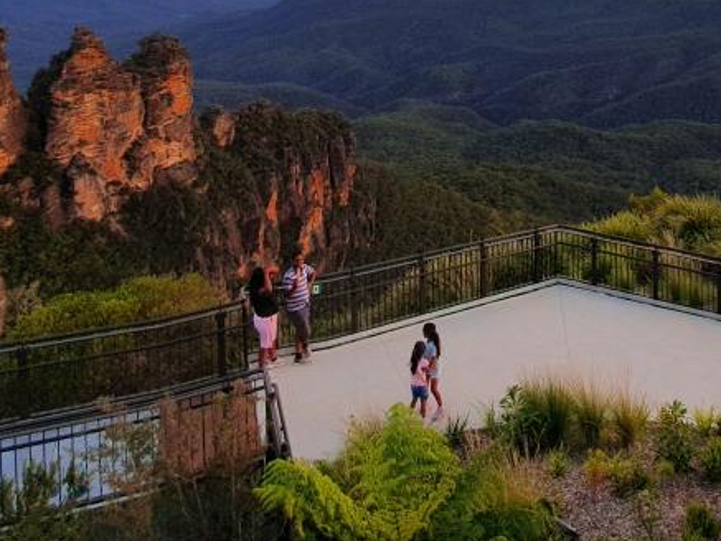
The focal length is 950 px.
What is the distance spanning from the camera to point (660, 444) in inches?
388

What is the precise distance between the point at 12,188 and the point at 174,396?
50.2 meters

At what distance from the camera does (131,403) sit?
8942 millimetres

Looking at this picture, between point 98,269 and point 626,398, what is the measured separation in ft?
165

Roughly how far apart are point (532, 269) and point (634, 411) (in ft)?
23.7

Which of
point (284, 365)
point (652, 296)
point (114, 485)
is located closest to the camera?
point (114, 485)

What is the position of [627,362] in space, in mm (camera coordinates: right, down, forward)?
(3623, 1234, 13454)

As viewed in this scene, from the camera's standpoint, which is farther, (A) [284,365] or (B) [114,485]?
(A) [284,365]

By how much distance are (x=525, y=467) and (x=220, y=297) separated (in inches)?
429

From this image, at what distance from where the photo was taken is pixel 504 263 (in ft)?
58.1

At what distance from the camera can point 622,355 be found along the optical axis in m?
13.7

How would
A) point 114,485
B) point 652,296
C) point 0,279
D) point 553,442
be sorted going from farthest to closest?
point 0,279 → point 652,296 → point 553,442 → point 114,485

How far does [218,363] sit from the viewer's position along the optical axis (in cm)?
1220

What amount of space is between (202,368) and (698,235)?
11776 millimetres

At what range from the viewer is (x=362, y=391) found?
12090mm

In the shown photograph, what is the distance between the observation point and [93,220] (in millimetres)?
60676

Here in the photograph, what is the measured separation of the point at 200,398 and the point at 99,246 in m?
52.6

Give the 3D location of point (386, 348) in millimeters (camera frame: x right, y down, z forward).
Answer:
(359, 1106, 13692)

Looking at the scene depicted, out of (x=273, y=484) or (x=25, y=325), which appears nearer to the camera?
(x=273, y=484)

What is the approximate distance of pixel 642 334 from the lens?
14.6 metres

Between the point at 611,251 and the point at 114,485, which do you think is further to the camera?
the point at 611,251

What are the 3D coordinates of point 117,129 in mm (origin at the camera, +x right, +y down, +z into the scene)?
(-16577, -9624, 63386)

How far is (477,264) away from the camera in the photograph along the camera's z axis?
662 inches
